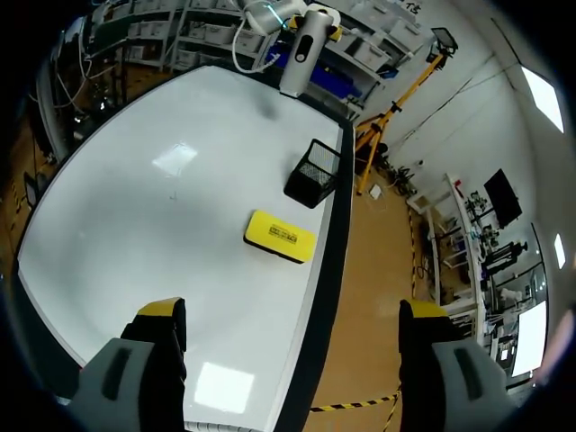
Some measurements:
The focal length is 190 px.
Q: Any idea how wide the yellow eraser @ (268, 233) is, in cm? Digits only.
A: 5.3
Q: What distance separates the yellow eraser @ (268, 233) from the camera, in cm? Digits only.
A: 28.6
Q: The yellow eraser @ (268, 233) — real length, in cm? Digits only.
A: 11.1
